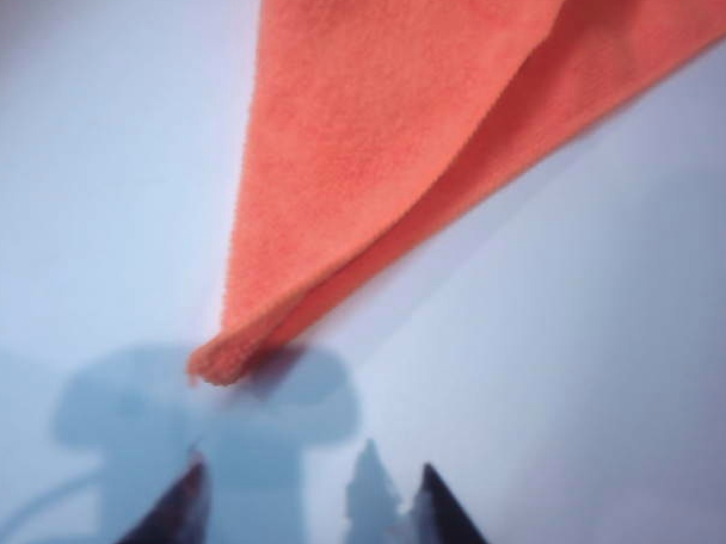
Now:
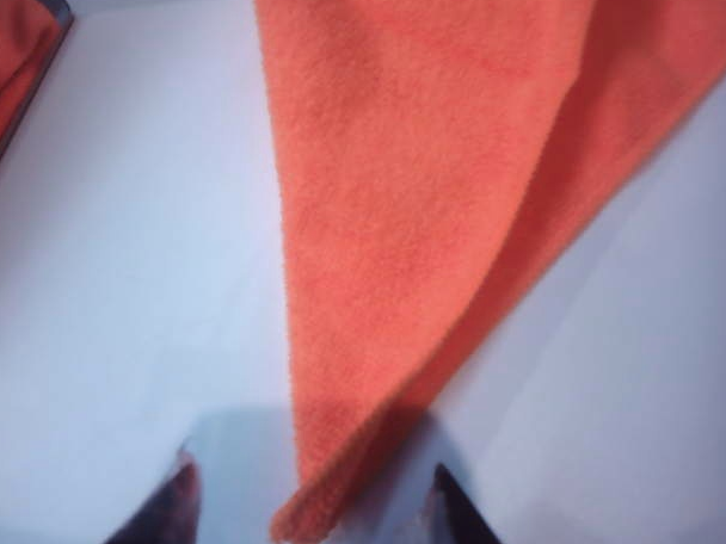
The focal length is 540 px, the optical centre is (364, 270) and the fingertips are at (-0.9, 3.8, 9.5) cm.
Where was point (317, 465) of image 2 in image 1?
[239, 319]
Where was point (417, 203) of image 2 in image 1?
[380, 116]
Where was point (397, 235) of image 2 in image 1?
[355, 140]
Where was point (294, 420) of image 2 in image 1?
[226, 281]
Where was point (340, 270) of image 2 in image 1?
[297, 160]
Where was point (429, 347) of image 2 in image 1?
[360, 244]
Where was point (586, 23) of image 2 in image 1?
out of view
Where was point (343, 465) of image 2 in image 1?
[263, 322]
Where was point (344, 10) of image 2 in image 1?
out of view
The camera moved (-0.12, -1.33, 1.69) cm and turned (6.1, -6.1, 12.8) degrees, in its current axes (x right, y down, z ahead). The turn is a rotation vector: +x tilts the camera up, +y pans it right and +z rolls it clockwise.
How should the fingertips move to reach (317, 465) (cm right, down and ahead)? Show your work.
Same point in image 1: (239, 319)
Lens distortion: small
Without the rotation = (239, 319) rotated by (-6.1, 6.1, -12.8) degrees = (317, 396)
Disparity in y = 396 - 465 = -69 px
Pixels from centre = 396 - 270 = 126 px
Depth = (focal length × move down - pixels from centre × move ahead) / disparity = (540 × (-1.33) - 126 × 1.69) / (-69) = (-718.2 - 212.94) / (-69) = -931.14 / (-69) = 13.5 cm
Right of the camera = (x - centre x) × depth / focal length = (317 - 364) × 13.5 / 540 = -1.2 cm
Down from the camera = (y - centre y) × depth / focal length = (465 - 270) × 13.5 / 540 = 4.9 cm
From the fingertips = (right, down, depth) - fingertips = (-1.2, 4.9, 13.5) - (-0.9, 3.8, 9.5) = (-0.3, 1.1, 4.0) cm
Between the fingers? no
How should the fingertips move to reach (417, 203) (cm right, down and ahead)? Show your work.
Same point in image 1: (380, 116)
Lens distortion: small
Without the rotation = (380, 116) rotated by (-6.1, 6.1, -12.8) degrees = (409, 169)
Disparity in y = 169 - 203 = -34 px
Pixels from centre = 169 - 270 = -101 px
Depth = (focal length × move down - pixels from centre × move ahead) / disparity = (540 × (-1.33) - (-101) × 1.69) / (-34) = (-718.2 - (-170.69)) / (-34) = -547.51 / (-34) = 16.1 cm
Right of the camera = (x - centre x) × depth / focal length = (417 - 364) × 16.1 / 540 = 1.6 cm
Down from the camera = (y - centre y) × depth / focal length = (203 - 270) × 16.1 / 540 = -2.0 cm
From the fingertips = (right, down, depth) - fingertips = (1.6, -2.0, 16.1) - (-0.9, 3.8, 9.5) = (2.5, -5.8, 6.6) cm
Between the fingers? no
